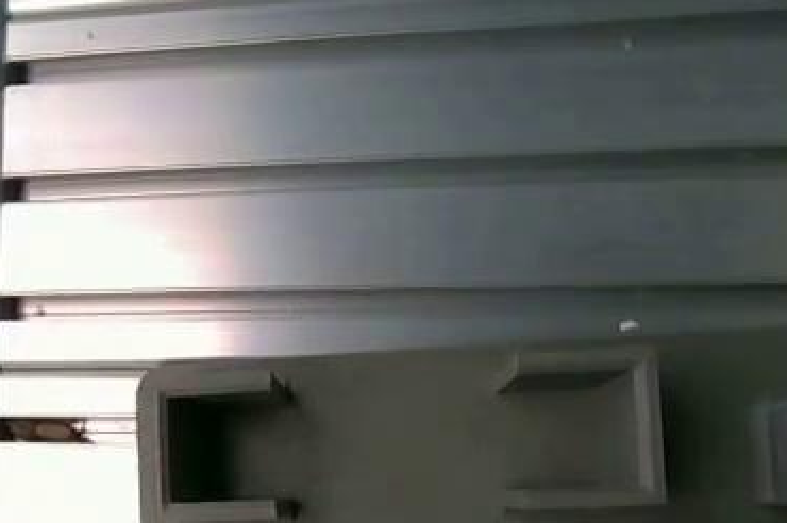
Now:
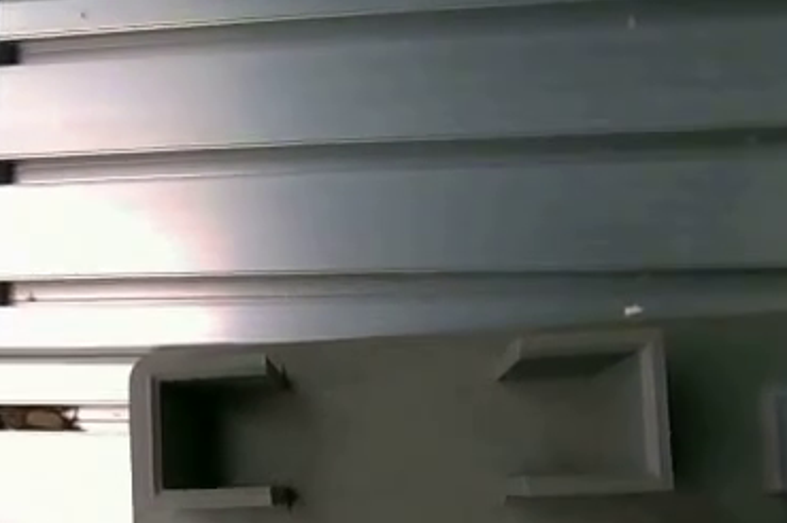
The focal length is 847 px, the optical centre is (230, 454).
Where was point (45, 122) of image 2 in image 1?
[55, 140]
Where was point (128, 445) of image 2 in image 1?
[135, 457]
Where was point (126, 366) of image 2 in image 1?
[134, 380]
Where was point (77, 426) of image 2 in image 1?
[85, 437]
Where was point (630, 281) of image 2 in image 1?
[628, 296]
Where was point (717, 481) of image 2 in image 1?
[711, 493]
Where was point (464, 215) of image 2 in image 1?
[465, 232]
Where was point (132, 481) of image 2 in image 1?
[140, 492]
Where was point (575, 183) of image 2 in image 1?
[573, 202]
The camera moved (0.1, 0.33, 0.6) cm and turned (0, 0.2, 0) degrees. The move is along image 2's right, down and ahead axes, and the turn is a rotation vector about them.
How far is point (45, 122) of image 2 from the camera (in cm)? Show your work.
Same point in image 1: (55, 140)
Lens distortion: small
With the camera's turn undone = (55, 140) rotated by (0, -0.2, 0) degrees = (52, 140)
Disparity in y = 140 − 122 = 18 px
Pixels from centre = 140 − 454 = -314 px
Depth = (focal length × move down − pixels from centre × move ahead) ÷ disparity = (847 × 0.33 − (-314) × 0.6) ÷ 18 = (279.51 − (-188.4)) ÷ 18 = 467.91 ÷ 18 = 26.0 cm
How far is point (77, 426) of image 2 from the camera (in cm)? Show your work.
Same point in image 1: (85, 437)
Lens distortion: small
With the camera's turn undone = (85, 437) rotated by (0, -0.2, 0) degrees = (82, 437)
Disparity in y = 437 − 426 = 11 px
Pixels from centre = 437 − 454 = -17 px
Depth = (focal length × move down − pixels from centre × move ahead) ÷ disparity = (847 × 0.33 − (-17) × 0.6) ÷ 11 = (279.51 − (-10.2)) ÷ 11 = 289.71 ÷ 11 = 26.3 cm
